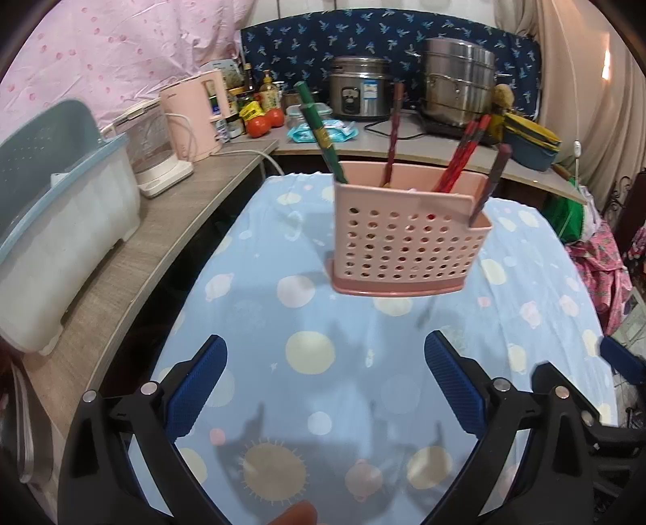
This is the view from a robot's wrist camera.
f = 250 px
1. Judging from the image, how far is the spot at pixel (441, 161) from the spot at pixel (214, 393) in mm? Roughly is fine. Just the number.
680
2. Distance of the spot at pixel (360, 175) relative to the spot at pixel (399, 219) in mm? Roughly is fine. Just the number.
70
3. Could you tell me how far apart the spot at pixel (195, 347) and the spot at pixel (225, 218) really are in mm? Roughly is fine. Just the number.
312
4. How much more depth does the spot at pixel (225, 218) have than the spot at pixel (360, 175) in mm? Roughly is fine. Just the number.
238
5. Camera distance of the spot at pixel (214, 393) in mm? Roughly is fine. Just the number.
219
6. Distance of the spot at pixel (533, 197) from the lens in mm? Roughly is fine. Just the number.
630
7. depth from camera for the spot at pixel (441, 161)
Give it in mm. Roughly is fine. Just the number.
563
